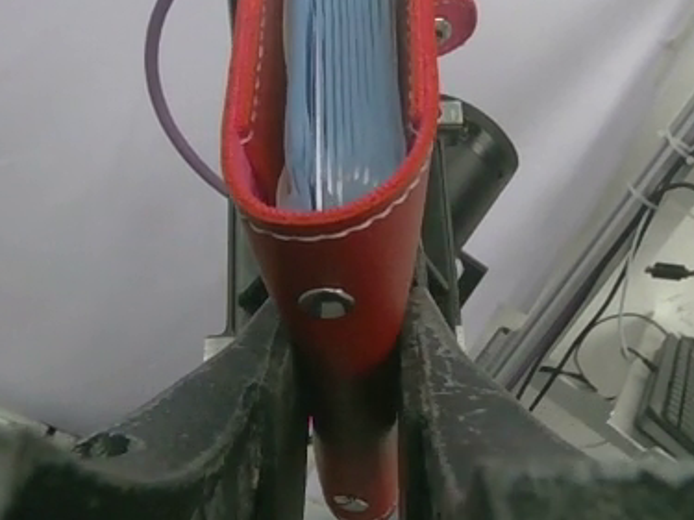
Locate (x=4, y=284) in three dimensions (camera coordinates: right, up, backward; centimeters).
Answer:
(-32.9, -2.2, -79.2)

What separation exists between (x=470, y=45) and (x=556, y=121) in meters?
0.12

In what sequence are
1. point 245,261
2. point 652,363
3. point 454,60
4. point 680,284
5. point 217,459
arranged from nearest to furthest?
point 217,459 < point 245,261 < point 454,60 < point 652,363 < point 680,284

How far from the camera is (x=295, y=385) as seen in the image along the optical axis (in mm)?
98

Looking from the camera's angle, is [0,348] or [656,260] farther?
[0,348]

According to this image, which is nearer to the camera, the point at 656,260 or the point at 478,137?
the point at 478,137

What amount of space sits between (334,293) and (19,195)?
0.72m

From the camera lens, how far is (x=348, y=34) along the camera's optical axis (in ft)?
0.35

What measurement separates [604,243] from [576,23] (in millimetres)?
212

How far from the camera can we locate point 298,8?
0.11 meters

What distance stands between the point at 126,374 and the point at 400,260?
30.73 inches

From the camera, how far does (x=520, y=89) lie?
2.484ft

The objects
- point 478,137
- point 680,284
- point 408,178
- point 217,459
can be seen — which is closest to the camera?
point 217,459

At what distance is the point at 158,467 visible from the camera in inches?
2.80

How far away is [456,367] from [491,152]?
25.9 cm

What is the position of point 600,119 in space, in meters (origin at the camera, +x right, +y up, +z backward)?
(0.254, 0.141, -0.778)

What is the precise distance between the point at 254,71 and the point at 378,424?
65 mm

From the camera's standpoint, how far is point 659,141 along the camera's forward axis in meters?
0.79

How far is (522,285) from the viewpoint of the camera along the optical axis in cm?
85.9

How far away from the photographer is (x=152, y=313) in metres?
0.81

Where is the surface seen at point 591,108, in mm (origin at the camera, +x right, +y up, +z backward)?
(242, 150, -769)

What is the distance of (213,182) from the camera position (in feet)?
2.48

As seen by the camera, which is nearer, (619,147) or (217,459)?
(217,459)
